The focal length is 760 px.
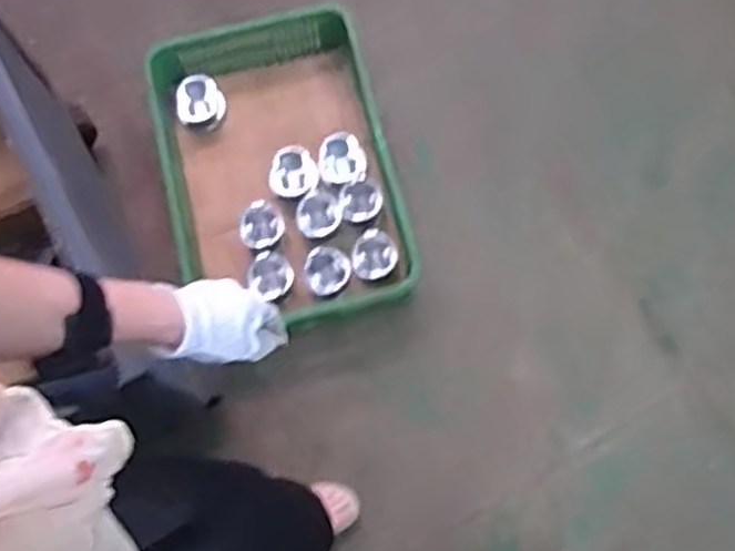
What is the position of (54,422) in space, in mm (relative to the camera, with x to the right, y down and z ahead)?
(-107, 51, 261)

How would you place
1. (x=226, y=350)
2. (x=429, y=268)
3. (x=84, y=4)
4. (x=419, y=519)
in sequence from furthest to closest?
(x=84, y=4), (x=429, y=268), (x=419, y=519), (x=226, y=350)

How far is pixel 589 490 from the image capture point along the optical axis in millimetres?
1424

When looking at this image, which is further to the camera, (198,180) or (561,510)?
(198,180)

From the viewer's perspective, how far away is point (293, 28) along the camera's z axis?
5.035 ft

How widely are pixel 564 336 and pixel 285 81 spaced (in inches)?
30.51

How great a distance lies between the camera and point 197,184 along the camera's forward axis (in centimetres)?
157.3

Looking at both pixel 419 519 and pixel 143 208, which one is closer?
pixel 419 519

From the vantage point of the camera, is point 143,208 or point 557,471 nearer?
point 557,471

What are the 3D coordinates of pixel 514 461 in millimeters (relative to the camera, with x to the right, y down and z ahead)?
(275, 348, 1429)

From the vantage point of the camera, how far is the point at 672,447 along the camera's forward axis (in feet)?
4.718

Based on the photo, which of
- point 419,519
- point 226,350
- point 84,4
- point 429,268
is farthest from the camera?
point 84,4

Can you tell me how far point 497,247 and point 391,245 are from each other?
257 mm

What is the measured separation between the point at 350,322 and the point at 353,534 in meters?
0.403

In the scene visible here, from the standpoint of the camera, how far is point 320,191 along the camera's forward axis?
1480mm

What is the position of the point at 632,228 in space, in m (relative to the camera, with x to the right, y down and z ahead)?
(0.536, -0.094, 1.543)

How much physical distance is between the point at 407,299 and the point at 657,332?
0.490 metres

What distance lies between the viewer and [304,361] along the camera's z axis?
1.489 m

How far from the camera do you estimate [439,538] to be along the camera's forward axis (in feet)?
4.543

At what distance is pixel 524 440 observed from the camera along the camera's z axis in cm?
144.5

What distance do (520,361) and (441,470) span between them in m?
0.261

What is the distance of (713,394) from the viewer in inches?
57.01

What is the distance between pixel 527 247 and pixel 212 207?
65.2cm
